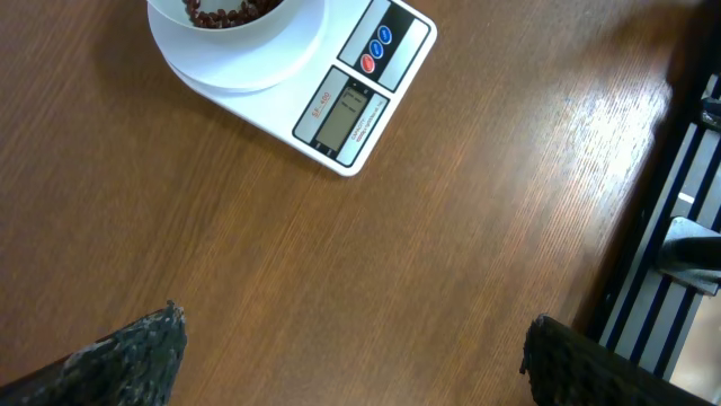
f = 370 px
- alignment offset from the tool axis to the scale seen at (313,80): left: 3.8 cm, up: 3.1 cm
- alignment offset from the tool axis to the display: left: 1.2 cm, up: 0.8 cm
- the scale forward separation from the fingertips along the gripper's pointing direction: 24.0 cm
